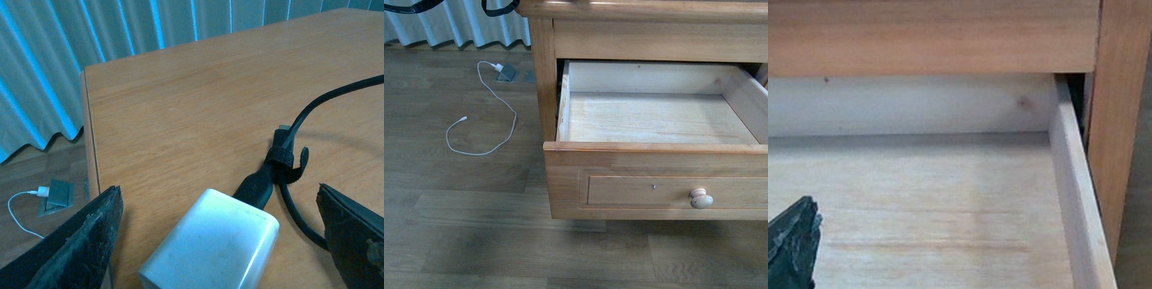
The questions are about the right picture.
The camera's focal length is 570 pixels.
how far between the spot at pixel [771, 76] and the drawer at [894, 221]
14 centimeters
camera to the spot at pixel [960, 14] distance pls
38 centimeters
Quick one: how much further out is the spot at pixel [834, 137] than the spot at pixel [1025, 239]?
11 centimeters
Depth reading at the spot at pixel [1041, 274]?
40 centimeters
distance the spot at pixel [1058, 214] and the spot at pixel [960, 14]
17 centimeters
Can you tell how far the drawer at [894, 221] is from the camera?
45 centimeters
What is the depth value of the spot at pixel [1027, 212]?
45 centimeters
